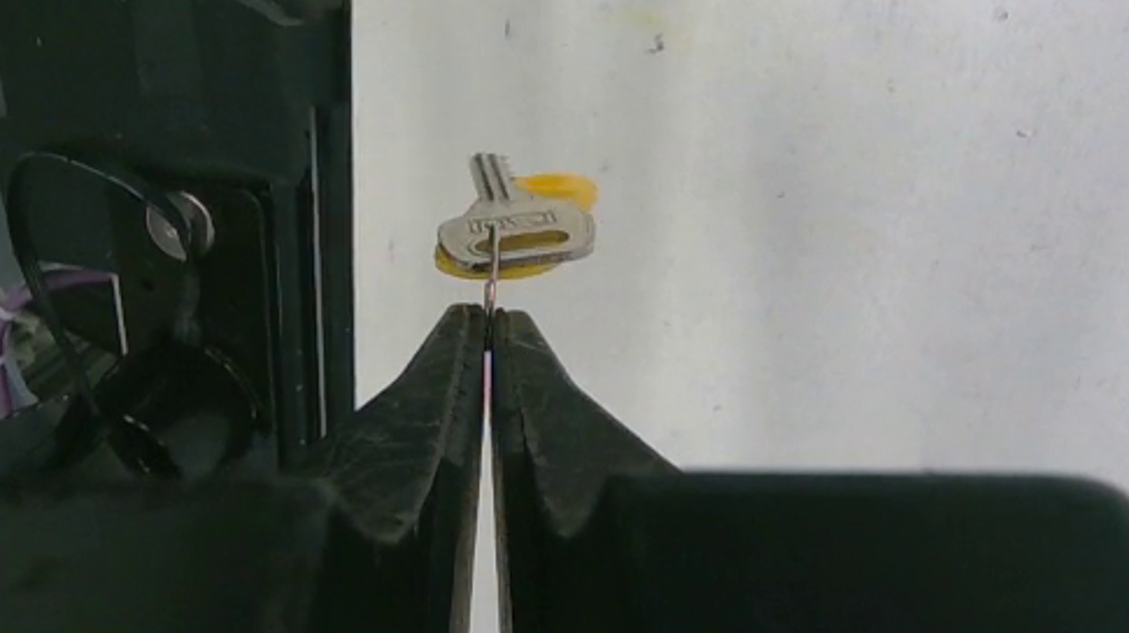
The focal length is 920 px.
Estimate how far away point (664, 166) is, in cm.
31.3
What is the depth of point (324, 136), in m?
0.350
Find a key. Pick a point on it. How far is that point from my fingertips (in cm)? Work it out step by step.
Where the fingertips would meet: pixel (486, 326), depth: about 14.9 cm
Key: pixel (543, 231), depth: about 14.5 cm
Forward = object depth - fingertip depth = 14.5 - 14.9 = -0.4 cm
Right of the fingertips: about 0.9 cm
Down from the fingertips: about -1.6 cm
Straight-line distance = sqrt(forward^2 + right^2 + down^2) = sqrt((-0.4)^2 + 0.9^2 + (-1.6)^2) = 1.9 cm
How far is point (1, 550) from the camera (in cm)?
3.2
